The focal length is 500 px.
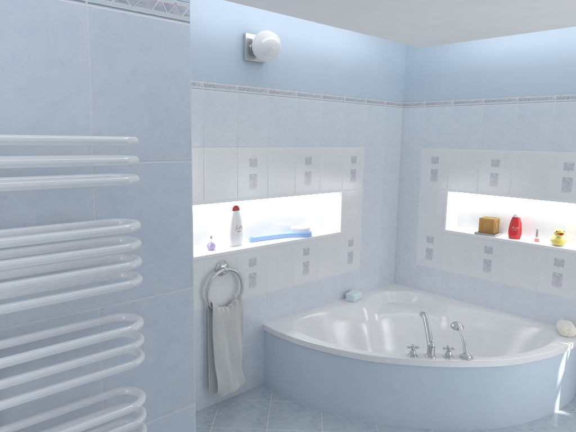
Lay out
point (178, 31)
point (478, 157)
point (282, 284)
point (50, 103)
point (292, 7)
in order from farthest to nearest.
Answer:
point (478, 157)
point (282, 284)
point (292, 7)
point (178, 31)
point (50, 103)

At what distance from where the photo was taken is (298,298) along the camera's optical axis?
12.1 ft

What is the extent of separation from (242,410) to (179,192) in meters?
2.33

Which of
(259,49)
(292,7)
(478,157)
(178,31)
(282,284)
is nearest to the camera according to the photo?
(178,31)

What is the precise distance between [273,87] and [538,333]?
2505 millimetres

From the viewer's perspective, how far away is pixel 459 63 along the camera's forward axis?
3868mm

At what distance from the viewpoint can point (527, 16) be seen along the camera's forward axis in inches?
106

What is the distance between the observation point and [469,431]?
9.87 feet

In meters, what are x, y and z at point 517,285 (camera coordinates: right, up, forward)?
(1.70, -0.51, 3.70)

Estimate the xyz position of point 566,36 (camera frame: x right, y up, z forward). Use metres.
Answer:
(1.84, 1.19, 3.31)

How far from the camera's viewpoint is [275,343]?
3.40 m

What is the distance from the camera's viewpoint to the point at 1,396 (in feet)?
3.39

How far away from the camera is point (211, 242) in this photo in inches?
126

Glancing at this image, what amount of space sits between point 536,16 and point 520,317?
2.11 m

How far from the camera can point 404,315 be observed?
13.0 feet

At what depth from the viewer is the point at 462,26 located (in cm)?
296

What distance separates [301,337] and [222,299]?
57 centimetres

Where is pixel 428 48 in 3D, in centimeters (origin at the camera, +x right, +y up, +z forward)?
(114, 136, 405)

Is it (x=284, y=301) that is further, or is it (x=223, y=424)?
(x=284, y=301)

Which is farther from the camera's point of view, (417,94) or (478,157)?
(417,94)

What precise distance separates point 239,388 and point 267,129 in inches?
69.5

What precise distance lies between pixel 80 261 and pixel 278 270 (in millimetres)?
2493

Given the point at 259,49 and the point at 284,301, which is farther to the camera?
the point at 284,301
